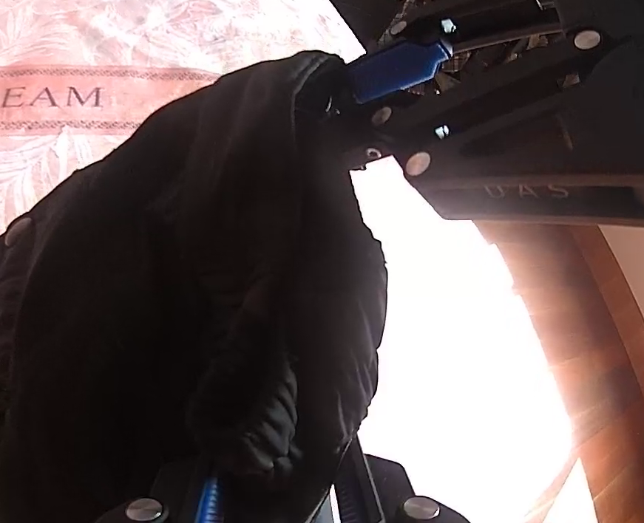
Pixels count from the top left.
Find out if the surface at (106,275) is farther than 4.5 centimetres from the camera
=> Yes.
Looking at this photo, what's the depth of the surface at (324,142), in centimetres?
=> 11.3 centimetres.
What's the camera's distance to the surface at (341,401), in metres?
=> 0.095 metres.
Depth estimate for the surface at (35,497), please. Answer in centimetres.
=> 8.9 centimetres.
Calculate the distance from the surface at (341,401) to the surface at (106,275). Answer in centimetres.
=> 6.7 centimetres.
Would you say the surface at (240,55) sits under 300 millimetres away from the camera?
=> No.
